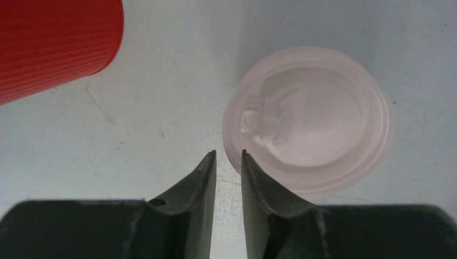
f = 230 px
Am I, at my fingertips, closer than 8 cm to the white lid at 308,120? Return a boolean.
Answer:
True
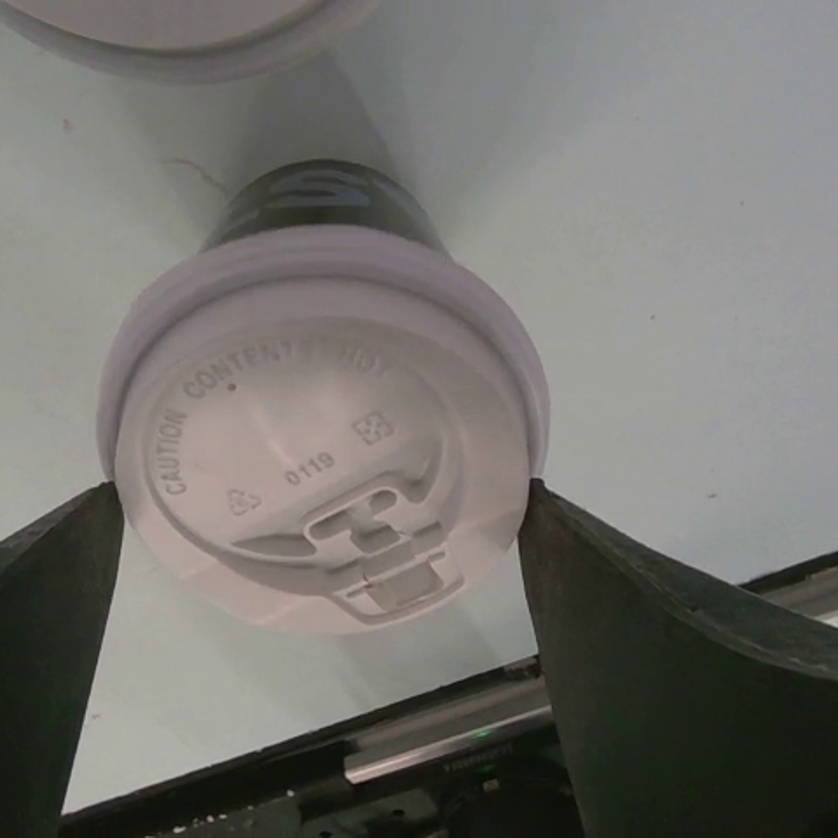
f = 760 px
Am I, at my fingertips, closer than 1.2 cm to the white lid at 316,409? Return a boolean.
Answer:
False
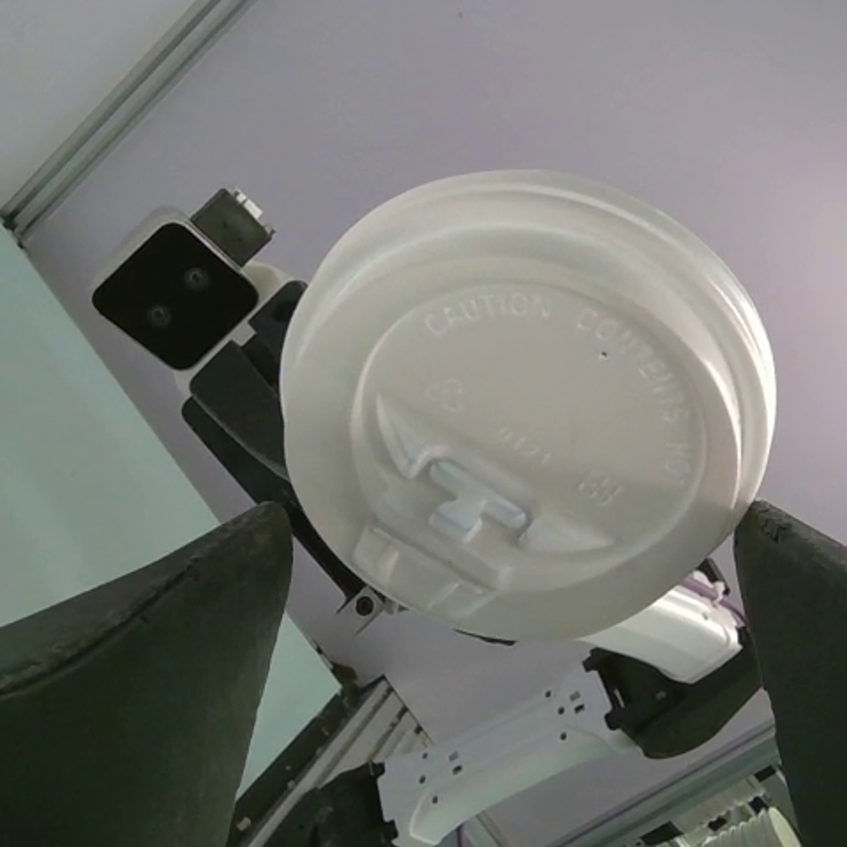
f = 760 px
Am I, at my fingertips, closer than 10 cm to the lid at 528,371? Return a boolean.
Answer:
True
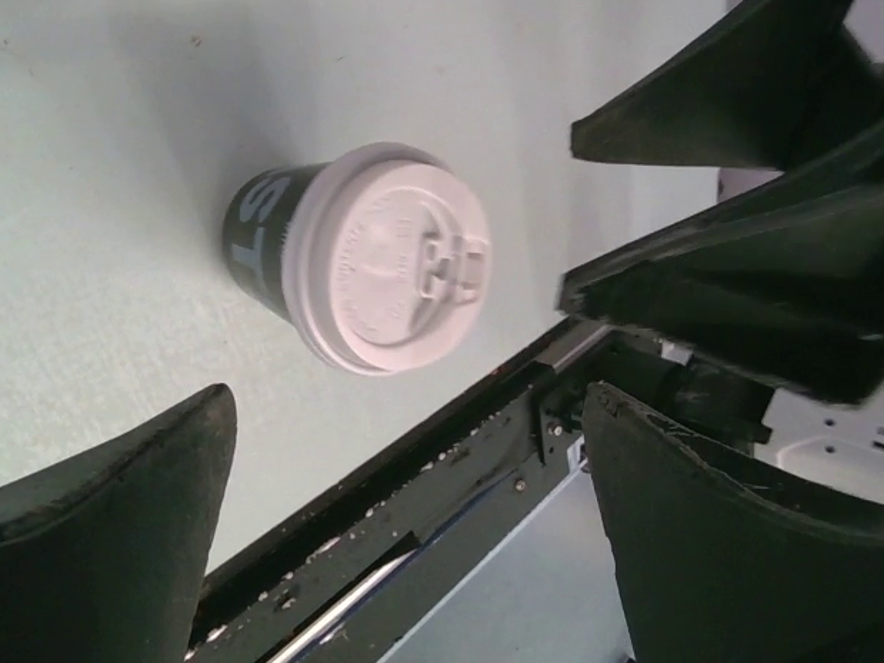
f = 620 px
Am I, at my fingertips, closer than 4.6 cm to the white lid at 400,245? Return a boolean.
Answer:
False
